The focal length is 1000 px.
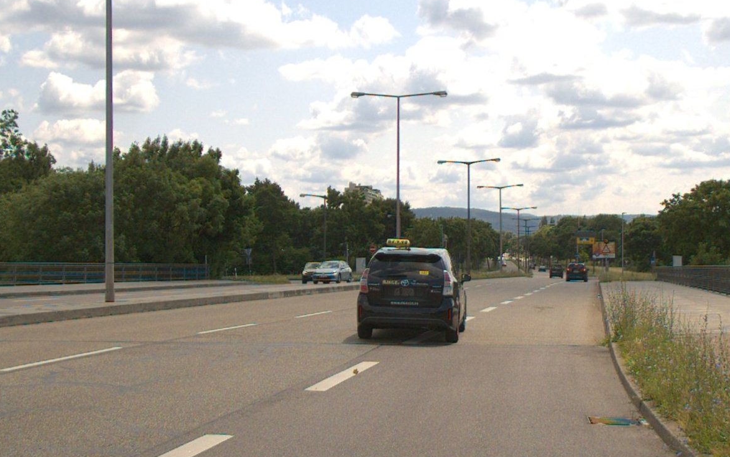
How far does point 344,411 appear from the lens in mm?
9740

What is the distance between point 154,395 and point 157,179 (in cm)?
5463

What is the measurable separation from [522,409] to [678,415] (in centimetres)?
173

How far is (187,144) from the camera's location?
7444 cm

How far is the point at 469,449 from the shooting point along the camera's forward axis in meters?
7.83

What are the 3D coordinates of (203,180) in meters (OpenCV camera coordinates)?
(-11.11, -3.13, 69.04)

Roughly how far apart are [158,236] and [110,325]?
1807 inches

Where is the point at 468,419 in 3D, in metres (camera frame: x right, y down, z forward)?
(0.98, 1.72, 9.49)

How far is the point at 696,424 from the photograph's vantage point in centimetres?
812

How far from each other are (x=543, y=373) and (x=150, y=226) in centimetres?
5262

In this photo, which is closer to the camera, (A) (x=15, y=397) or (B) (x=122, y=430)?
(B) (x=122, y=430)

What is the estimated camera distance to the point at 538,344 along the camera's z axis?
1701 centimetres

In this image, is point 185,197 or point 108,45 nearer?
point 108,45

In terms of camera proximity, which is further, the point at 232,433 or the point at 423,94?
the point at 423,94

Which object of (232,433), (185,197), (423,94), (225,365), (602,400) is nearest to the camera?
(232,433)

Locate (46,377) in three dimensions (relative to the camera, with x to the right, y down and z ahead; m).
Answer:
(-3.67, 1.64, 11.60)

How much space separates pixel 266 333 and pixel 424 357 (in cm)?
347

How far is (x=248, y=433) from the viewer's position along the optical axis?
8.43m

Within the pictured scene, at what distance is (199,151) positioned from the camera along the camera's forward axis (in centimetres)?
7623

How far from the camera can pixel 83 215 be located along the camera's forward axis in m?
60.3

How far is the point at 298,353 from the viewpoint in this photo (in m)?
14.7

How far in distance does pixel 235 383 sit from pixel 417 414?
2740mm

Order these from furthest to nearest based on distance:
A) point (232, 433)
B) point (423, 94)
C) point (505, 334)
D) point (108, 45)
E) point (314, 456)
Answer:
1. point (423, 94)
2. point (108, 45)
3. point (505, 334)
4. point (232, 433)
5. point (314, 456)
